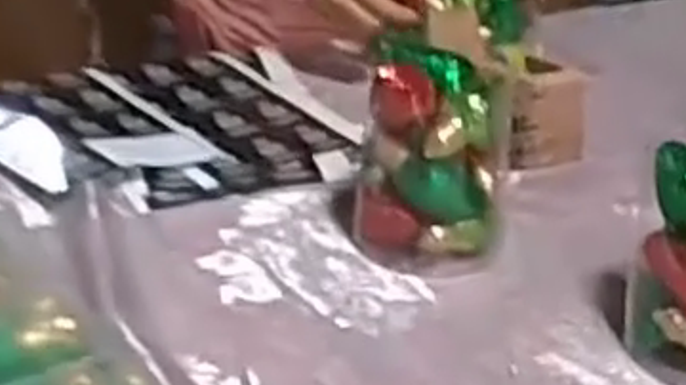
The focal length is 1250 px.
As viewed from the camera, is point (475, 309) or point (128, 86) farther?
point (128, 86)

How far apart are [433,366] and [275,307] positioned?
0.135 meters

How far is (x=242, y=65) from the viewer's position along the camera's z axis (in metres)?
1.328

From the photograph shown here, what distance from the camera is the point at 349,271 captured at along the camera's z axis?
989mm

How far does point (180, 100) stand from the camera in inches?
49.11

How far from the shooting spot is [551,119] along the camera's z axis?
112.5 centimetres

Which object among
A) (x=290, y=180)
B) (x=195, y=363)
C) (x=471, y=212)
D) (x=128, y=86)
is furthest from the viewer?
(x=128, y=86)

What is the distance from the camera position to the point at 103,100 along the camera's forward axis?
122.7cm

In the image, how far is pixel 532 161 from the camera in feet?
3.704

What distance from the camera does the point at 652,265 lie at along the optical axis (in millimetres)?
862

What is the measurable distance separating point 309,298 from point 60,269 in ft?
0.611

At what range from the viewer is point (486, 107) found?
94.0cm

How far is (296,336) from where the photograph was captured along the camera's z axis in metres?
0.910

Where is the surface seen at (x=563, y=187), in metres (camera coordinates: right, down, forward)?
(0.205, -0.004, 1.150)

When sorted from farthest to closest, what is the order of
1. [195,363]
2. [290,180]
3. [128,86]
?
1. [128,86]
2. [290,180]
3. [195,363]

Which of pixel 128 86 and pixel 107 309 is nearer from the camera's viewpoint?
pixel 107 309

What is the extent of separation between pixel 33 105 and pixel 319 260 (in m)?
0.352

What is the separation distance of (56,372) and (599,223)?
2.010ft

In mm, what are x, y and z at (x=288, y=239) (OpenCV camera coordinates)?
(-44, 38, 1025)

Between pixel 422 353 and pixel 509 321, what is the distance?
8.1cm

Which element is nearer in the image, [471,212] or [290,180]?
[471,212]

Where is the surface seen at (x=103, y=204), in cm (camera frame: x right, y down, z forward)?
(-19.4, 1.0, 103.3)

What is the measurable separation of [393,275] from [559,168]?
24.4 cm
